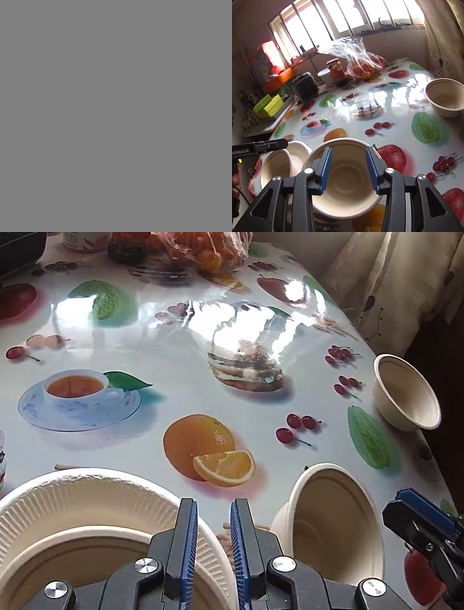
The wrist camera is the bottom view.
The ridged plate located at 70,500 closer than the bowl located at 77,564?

No.

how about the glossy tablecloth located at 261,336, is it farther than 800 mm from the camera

No.

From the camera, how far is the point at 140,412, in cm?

I'd estimate 24.8 cm.

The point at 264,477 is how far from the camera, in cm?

It's roughly 25.8 cm from the lens.

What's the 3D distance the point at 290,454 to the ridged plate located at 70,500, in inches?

Straight line: 8.0 in.

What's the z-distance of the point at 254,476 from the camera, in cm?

It's about 25.5 cm away.

